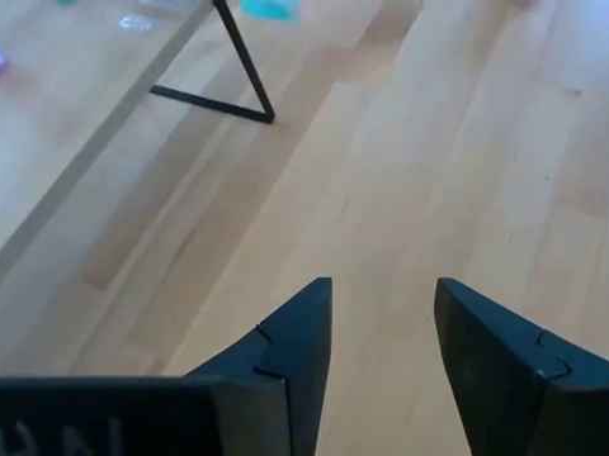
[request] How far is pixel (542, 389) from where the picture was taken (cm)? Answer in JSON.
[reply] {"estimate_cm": 5.4}
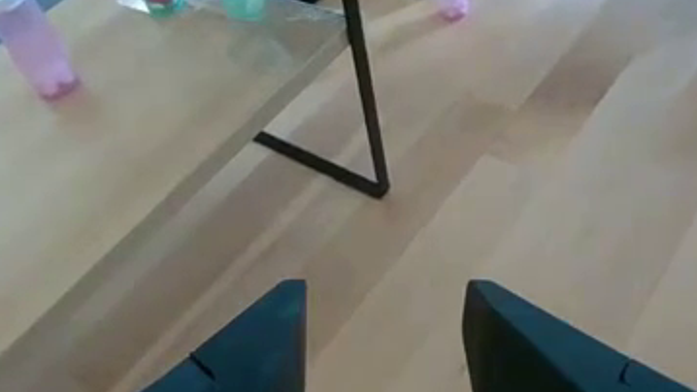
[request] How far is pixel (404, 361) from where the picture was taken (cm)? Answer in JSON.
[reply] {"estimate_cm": 36.8}
